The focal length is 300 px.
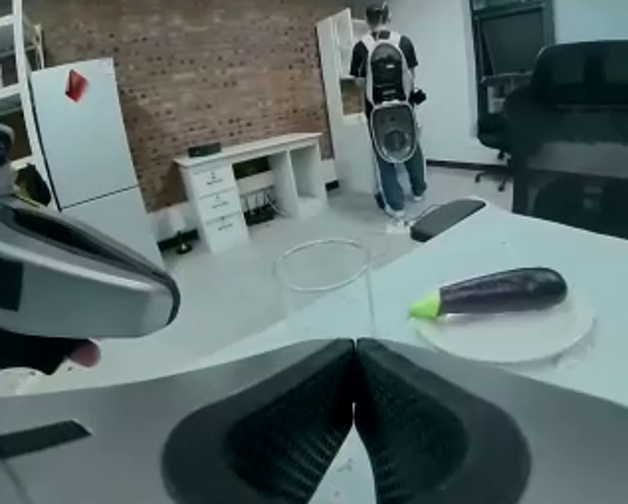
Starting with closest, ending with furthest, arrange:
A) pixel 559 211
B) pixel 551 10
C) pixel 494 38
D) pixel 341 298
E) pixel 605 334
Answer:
1. pixel 341 298
2. pixel 605 334
3. pixel 559 211
4. pixel 551 10
5. pixel 494 38

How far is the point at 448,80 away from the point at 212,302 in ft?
11.299

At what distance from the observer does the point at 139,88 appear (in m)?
2.197

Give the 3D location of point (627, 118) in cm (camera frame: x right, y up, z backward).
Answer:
(75.3, 29.1, -44.8)

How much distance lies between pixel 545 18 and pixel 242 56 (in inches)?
127.88

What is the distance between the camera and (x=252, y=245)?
2495mm

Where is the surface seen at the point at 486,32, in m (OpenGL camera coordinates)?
(2.009, 2.545, -2.591)

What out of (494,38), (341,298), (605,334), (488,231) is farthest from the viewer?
(494,38)

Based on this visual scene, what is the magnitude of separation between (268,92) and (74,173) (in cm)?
197.6

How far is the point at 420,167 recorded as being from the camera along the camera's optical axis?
255.0 centimetres

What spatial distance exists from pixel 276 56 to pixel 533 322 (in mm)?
3313

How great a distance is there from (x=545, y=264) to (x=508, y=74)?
3.609 metres

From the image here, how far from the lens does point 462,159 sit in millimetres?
3299

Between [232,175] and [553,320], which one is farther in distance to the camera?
[232,175]

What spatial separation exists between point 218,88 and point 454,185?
2.569m

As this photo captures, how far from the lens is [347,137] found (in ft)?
10.381

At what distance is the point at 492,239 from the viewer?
0.397 metres

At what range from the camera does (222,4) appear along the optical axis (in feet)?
7.449

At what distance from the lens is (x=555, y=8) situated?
1855 mm

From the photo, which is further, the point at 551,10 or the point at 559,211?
the point at 551,10

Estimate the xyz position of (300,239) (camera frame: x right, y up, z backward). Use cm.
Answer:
(-11.2, 10.1, -241.7)

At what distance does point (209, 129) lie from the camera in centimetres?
265.8

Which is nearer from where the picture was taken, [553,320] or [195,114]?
[553,320]
